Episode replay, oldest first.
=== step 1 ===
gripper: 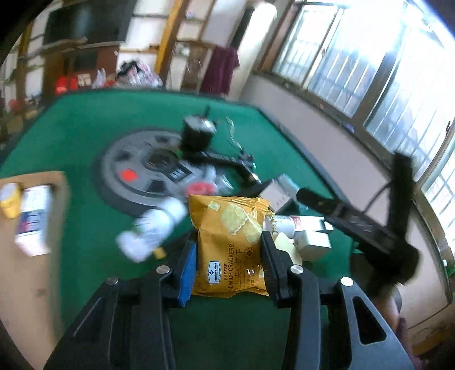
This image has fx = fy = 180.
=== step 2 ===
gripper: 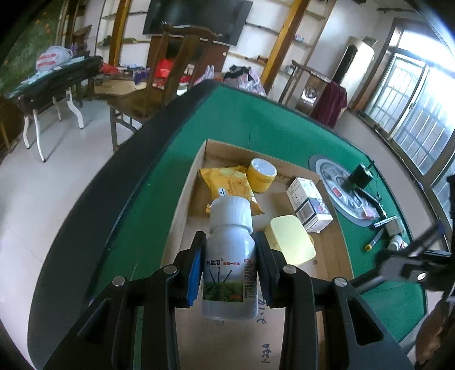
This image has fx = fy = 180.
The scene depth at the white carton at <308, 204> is twenty centimetres.
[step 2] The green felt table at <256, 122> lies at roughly forty centimetres from the camera.
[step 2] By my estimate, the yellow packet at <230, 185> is eighteen centimetres from the camera.
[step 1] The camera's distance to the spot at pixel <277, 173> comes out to thirty-six centimetres.
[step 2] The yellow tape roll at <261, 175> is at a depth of twenty-one centimetres.
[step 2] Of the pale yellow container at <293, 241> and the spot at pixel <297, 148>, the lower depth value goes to the pale yellow container at <293, 241>.
